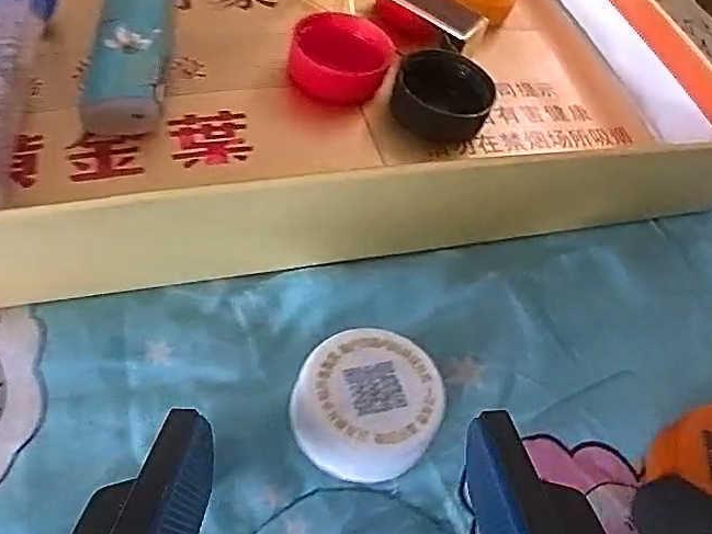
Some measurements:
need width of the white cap That'd be about 28mm.
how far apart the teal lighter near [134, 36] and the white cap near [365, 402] approx 120mm
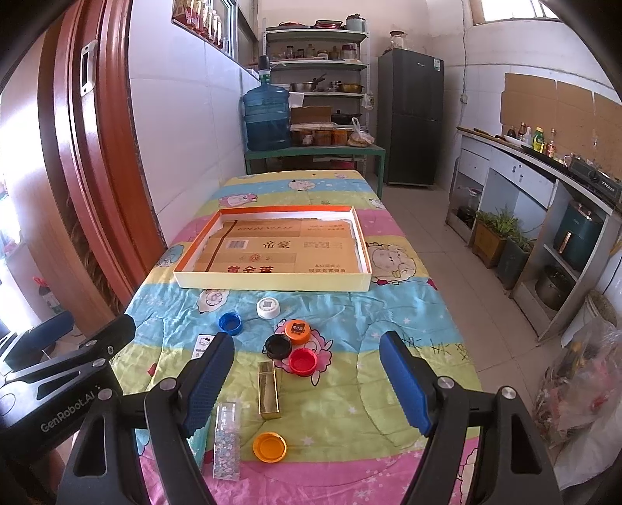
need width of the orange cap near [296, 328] That'd be about 30mm.
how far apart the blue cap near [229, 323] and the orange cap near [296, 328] approx 90mm
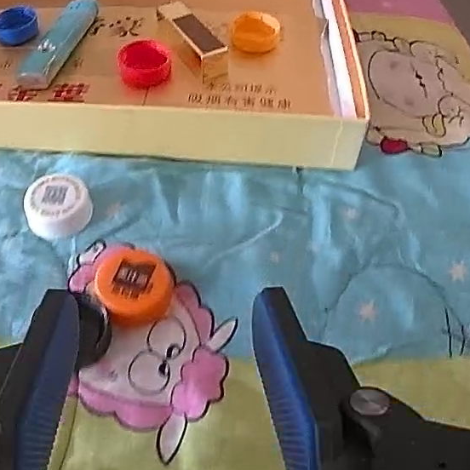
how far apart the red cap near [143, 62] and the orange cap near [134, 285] approx 155mm
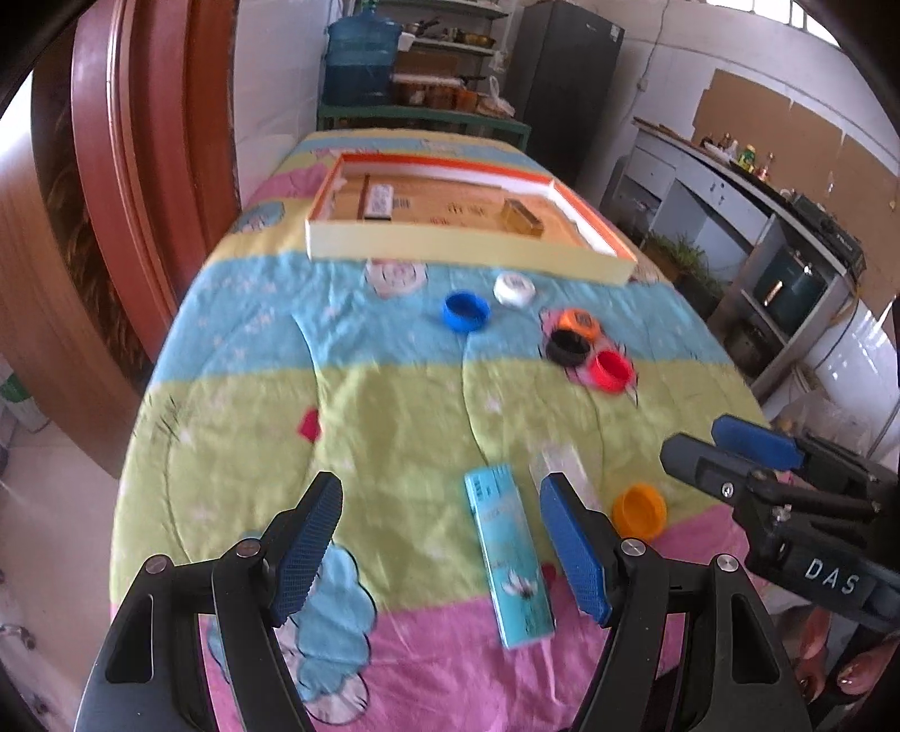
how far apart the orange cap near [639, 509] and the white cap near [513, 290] approx 169mm
